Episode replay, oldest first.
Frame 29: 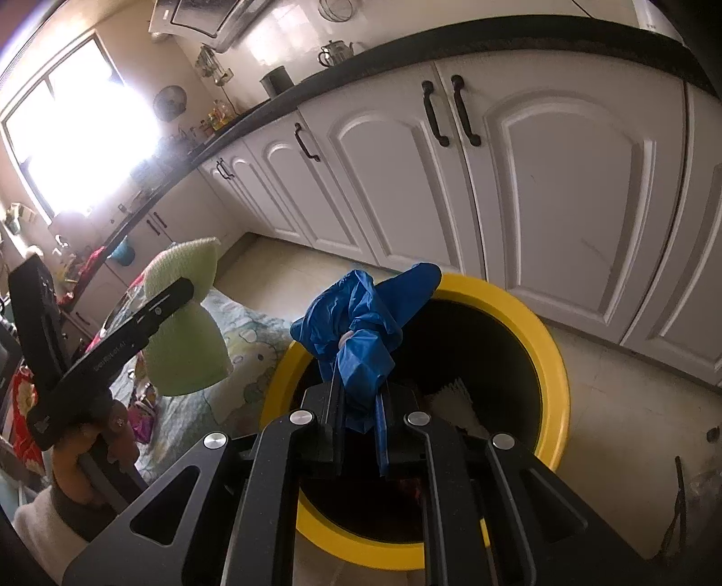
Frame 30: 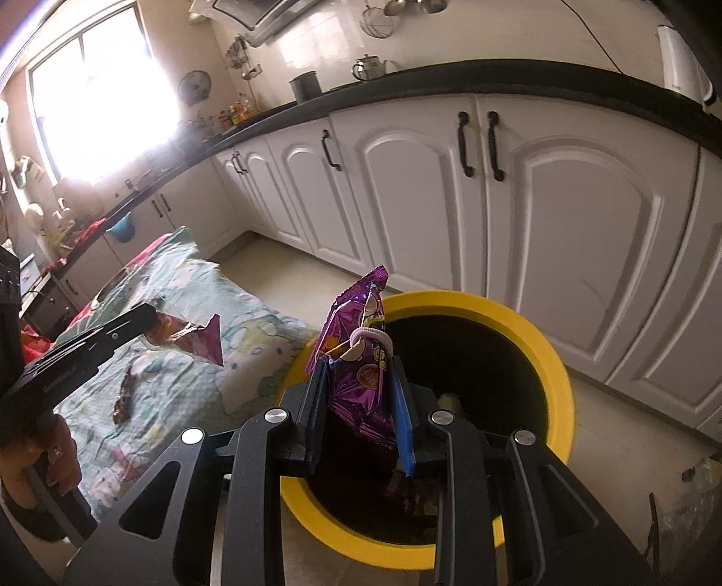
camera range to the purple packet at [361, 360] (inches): 4.5
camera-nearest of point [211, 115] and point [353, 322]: point [353, 322]
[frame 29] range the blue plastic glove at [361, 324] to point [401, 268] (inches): 30.9
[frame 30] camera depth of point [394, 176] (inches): 23.6
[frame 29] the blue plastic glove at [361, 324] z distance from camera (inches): 4.2
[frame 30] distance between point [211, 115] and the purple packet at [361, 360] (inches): 93.5
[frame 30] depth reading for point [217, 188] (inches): 58.6
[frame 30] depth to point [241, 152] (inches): 42.4
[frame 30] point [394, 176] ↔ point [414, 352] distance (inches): 17.3
